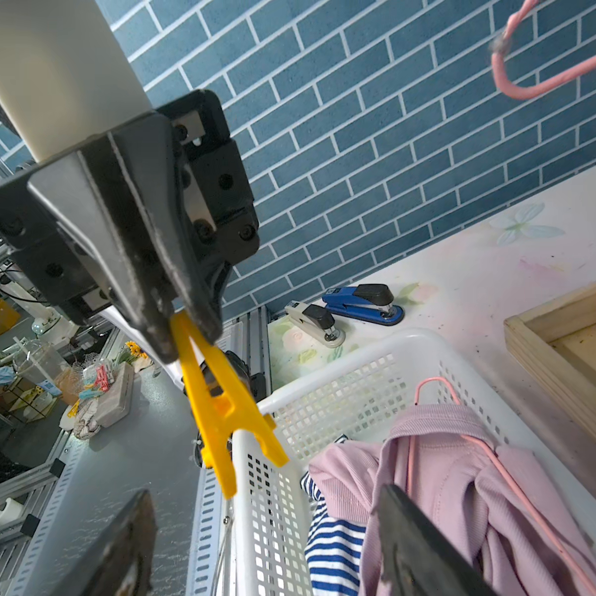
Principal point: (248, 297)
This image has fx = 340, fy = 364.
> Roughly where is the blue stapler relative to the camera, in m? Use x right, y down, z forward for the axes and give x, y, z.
(0.185, -0.009, 0.581)
